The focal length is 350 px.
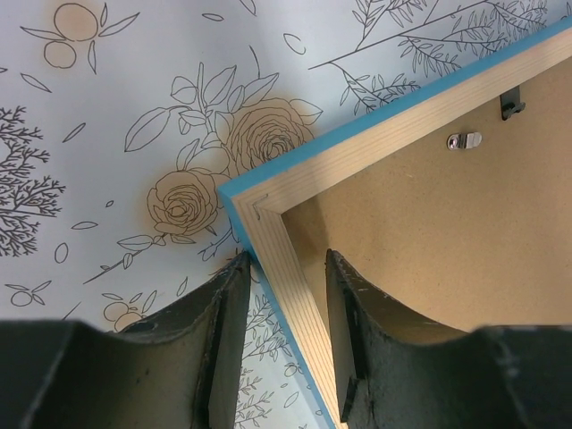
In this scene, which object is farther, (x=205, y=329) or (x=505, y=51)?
(x=505, y=51)

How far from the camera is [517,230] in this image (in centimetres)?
21.9

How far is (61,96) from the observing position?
4.30 inches

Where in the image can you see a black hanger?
(511, 103)

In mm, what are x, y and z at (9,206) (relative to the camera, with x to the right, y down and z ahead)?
(-90, -3, 111)

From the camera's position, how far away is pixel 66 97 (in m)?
0.110

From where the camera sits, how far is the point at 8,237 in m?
0.113

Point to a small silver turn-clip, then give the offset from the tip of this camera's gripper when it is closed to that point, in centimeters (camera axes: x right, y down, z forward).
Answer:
[465,140], offset (8.9, -5.7, 2.5)

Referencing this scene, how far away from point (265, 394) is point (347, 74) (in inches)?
6.26

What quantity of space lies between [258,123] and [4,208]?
9.0cm

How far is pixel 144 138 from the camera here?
12.3 centimetres

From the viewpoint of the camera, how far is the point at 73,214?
119 millimetres

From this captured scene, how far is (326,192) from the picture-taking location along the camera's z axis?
148 mm

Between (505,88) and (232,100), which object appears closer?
(232,100)

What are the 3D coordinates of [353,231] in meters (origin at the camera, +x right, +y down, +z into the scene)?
(0.028, 0.008, 0.161)

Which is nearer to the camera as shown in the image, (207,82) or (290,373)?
(207,82)

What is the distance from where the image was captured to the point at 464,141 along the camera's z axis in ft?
0.572

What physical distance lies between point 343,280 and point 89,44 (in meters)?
0.109

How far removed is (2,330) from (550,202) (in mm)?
279
